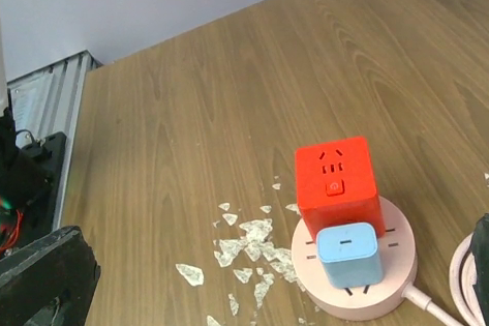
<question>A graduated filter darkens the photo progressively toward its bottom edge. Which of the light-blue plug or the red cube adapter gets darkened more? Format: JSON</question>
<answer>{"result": "the light-blue plug"}</answer>
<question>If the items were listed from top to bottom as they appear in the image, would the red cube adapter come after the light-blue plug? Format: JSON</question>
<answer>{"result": "no"}</answer>
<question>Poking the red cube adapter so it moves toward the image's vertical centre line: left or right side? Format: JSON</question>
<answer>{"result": "right"}</answer>
